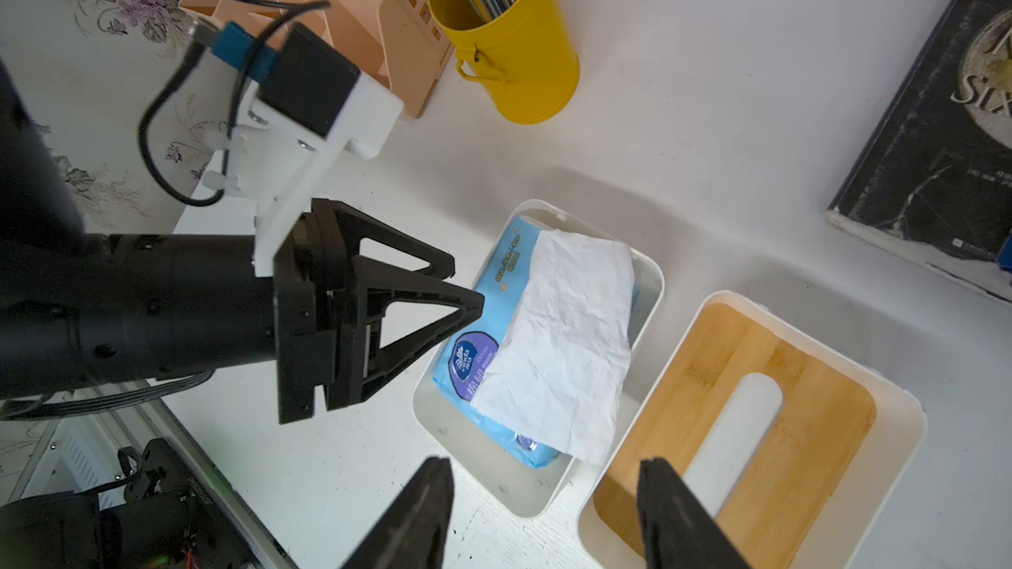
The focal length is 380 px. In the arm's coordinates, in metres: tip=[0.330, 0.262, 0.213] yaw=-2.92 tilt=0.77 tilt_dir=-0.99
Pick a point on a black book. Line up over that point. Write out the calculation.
Black book: pixel (954, 135)
Where the gripper would land: (616, 412)
Gap right in the image ≈ 0.219 m
Gap up in the image ≈ 0.165 m
Image right, in the arm's axes = (cos(yaw), sin(yaw)) = (cos(-2.92), sin(-2.92)) = (-0.976, -0.220)
Image up, in the arm's axes = (-sin(yaw), cos(yaw)) = (0.220, -0.976)
Move = gap right × image right + gap up × image up = 0.219 × (-0.976, -0.220) + 0.165 × (0.220, -0.976) = (-0.177, -0.209) m
Target = tip + move = (0.330, 0.262) + (-0.177, -0.209) = (0.153, 0.053) m
Length of the move = √((-0.177)² + (-0.209)²) = 0.274 m
Lined up already (within 0.02 m)? 0.274 ≥ 0.02, so no
